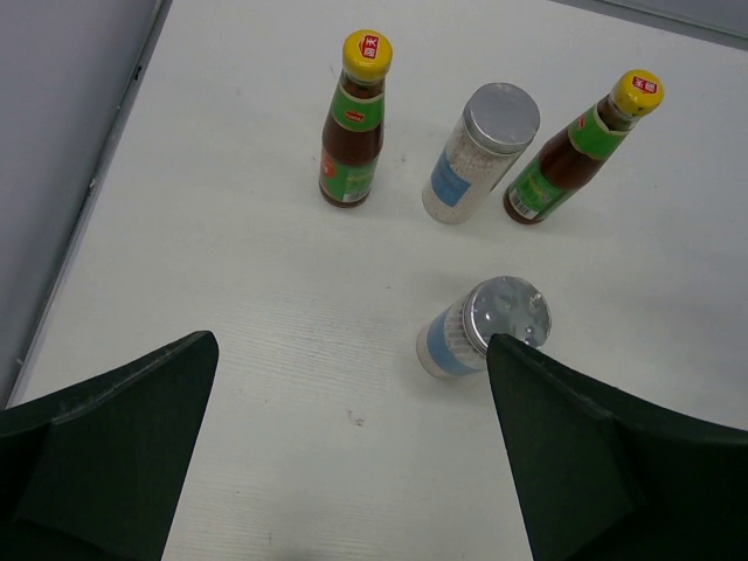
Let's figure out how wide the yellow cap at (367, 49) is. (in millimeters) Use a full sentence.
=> The physical width of the yellow cap at (367, 49) comes out to 31mm.
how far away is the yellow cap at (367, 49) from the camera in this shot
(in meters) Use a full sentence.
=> The z-distance from the camera to the yellow cap at (367, 49) is 0.283m.
